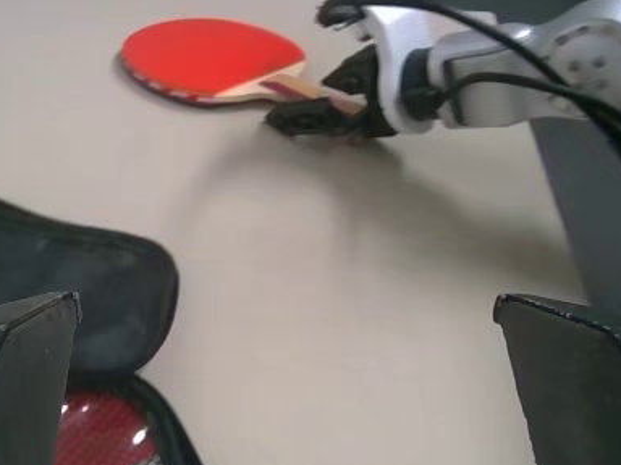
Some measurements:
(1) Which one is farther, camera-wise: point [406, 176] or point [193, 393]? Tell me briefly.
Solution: point [406, 176]
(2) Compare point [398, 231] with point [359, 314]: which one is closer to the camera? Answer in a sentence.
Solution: It's point [359, 314].
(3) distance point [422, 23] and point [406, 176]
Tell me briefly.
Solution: Close to 4.1 inches.
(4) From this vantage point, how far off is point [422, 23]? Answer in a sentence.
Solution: The camera is 17.3 inches from point [422, 23].
